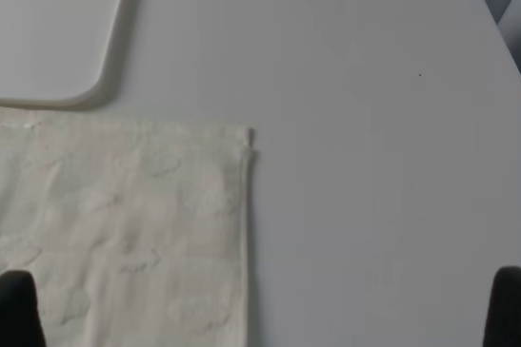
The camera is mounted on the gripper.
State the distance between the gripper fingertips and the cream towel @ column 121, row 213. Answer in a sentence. The gap from the gripper tips to the cream towel is around 32.0 centimeters.
